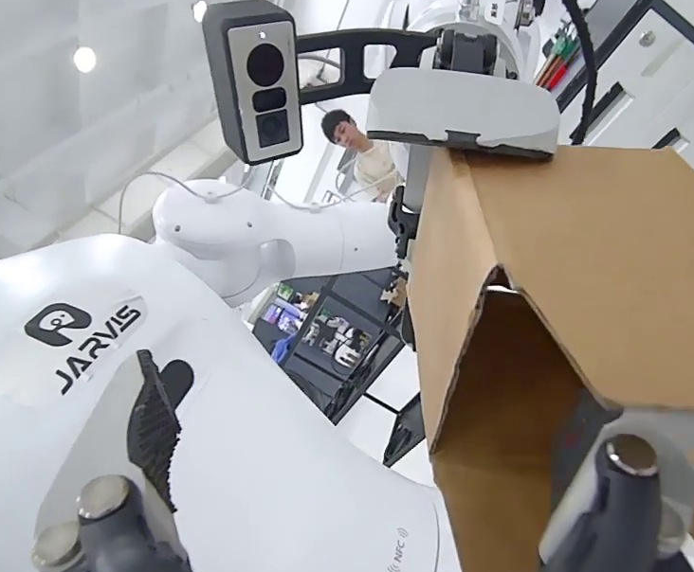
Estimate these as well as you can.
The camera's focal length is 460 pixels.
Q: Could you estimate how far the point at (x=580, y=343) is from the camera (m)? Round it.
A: 0.08 meters
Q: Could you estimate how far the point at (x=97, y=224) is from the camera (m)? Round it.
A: 5.39 meters
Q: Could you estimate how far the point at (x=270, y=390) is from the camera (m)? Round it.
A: 0.38 meters
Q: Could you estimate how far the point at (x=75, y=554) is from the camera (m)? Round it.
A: 0.08 meters
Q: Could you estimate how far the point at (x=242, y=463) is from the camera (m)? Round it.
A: 0.33 meters
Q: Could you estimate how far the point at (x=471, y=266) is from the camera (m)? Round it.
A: 0.11 meters
